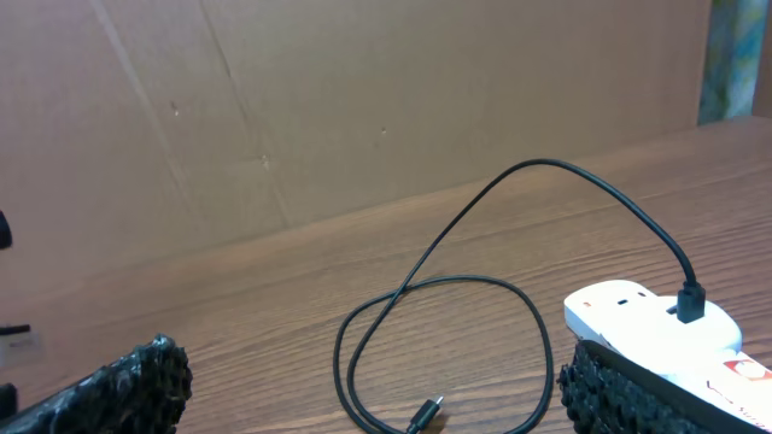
Give me the side offset to the black plug at (690,311), measured from the fingertips. No need to be exact. Just about 182 millimetres to the right.
